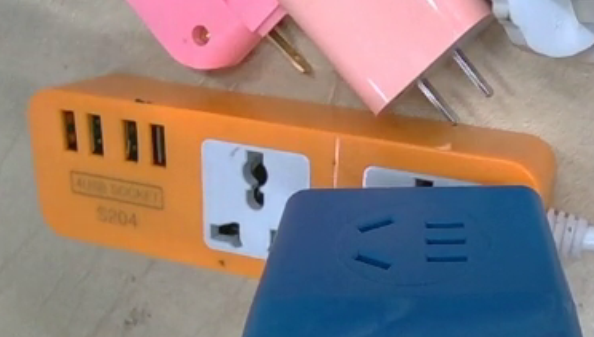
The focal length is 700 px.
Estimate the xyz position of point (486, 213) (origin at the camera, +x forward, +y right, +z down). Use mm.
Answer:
(142, 40, 9)

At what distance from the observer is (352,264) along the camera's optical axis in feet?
0.429

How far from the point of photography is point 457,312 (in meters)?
0.114

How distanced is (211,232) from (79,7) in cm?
9.4

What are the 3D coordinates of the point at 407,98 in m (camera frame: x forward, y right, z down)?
(0.209, 0.034, -0.021)

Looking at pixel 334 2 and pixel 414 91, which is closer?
pixel 334 2

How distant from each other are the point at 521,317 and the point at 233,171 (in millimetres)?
113

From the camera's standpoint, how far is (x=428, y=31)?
0.176m

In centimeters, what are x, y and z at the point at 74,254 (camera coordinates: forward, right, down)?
(28.5, -8.4, 3.4)

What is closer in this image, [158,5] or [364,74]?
[364,74]

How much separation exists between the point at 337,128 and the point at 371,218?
5.4cm

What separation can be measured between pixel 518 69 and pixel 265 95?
0.266 feet

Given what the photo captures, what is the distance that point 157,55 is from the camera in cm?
24.6

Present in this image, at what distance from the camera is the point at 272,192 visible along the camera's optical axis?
0.663ft

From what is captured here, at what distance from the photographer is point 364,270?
0.422ft

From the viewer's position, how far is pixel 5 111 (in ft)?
0.921

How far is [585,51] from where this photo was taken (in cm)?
17.0

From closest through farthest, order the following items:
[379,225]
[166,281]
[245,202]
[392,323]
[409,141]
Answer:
[392,323], [379,225], [409,141], [245,202], [166,281]

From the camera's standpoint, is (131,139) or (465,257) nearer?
(465,257)

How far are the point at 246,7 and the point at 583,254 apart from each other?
12.2 centimetres

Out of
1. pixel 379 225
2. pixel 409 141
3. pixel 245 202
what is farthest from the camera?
pixel 245 202

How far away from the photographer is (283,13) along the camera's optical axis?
0.684ft

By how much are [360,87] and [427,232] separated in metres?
0.062
